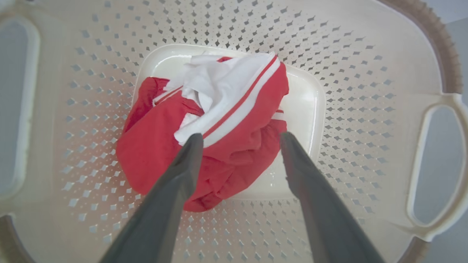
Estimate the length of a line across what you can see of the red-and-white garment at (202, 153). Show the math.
Physical size ≈ 18.7 cm
Opposite edges: (200, 55), (204, 210)
Size in pixels = √((204 - 200)² + (210 - 55)²) = 155 px
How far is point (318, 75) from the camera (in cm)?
26.3
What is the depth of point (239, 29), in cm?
20.3
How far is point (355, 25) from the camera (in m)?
0.164
